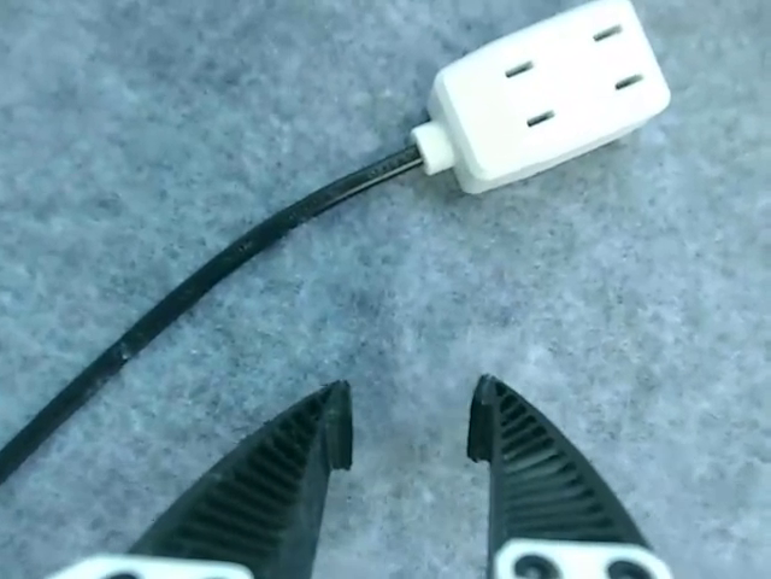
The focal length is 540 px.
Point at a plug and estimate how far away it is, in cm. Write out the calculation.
Pixel: (552, 91)
Edges: (419, 148), (651, 49)
Size in the image = sqrt((651 - 419)^2 + (148 - 49)^2) = 252 px
Real size ≈ 5.6 cm
Distance = focal length * real size / size in the image = 540 * 5.6 / 252 = 12.0 cm
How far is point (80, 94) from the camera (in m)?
0.121
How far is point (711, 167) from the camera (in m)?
0.144
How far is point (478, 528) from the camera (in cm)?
13.0
